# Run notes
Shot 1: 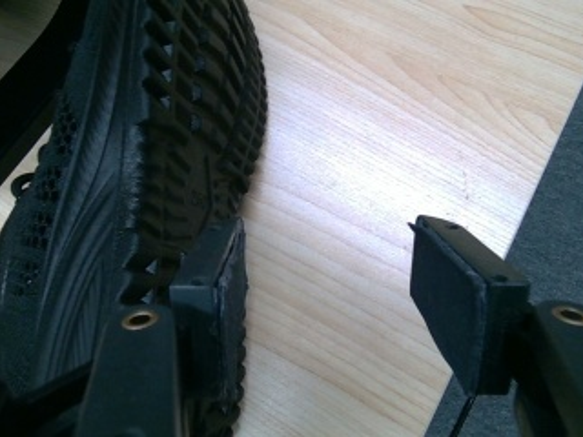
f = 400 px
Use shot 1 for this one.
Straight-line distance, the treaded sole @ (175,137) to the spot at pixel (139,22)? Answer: approximately 3.9 centimeters
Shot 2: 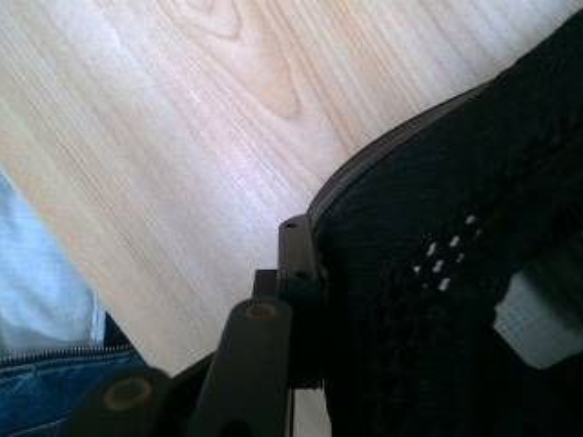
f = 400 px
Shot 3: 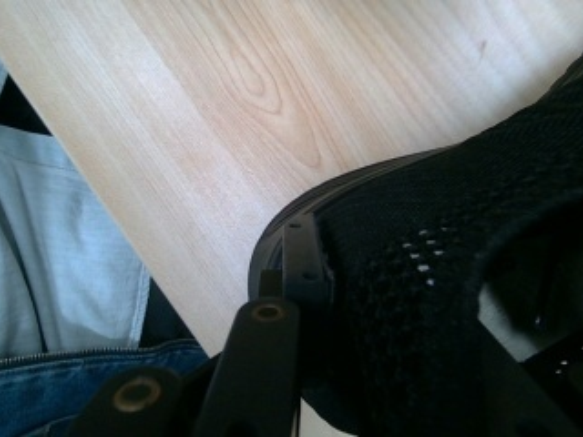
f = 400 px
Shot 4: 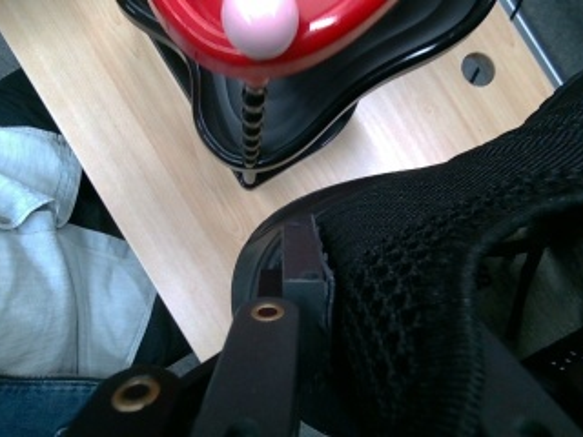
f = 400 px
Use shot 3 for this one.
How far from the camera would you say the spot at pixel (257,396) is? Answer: approximately 5.5 centimeters
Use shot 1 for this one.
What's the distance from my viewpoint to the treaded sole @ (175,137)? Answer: approximately 14.3 centimeters
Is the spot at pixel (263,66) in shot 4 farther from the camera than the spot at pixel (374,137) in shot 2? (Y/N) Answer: Y
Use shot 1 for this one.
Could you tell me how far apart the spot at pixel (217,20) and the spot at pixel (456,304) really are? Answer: approximately 15.1 centimeters
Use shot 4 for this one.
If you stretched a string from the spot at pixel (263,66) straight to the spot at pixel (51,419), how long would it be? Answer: approximately 47.7 centimeters
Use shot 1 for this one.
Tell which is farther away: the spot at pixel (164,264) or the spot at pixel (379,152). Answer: the spot at pixel (379,152)
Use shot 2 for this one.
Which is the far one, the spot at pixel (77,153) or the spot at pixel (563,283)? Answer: the spot at pixel (77,153)
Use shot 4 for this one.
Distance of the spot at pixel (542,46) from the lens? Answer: approximately 131.7 centimeters
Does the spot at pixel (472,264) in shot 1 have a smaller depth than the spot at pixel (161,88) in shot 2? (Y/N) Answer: Y
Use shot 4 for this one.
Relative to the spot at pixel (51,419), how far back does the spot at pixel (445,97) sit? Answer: approximately 7.9 centimeters
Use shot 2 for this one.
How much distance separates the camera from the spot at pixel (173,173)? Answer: approximately 15.8 centimeters
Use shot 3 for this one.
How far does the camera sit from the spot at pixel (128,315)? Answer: approximately 32.1 centimeters
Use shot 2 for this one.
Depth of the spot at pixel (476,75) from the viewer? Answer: approximately 13.1 centimeters
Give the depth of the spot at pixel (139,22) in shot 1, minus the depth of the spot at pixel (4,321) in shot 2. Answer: -11.8 centimeters
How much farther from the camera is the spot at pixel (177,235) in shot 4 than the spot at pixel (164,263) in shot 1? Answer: 34.6 centimeters
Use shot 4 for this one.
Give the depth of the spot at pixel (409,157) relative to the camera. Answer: approximately 51.5 centimeters
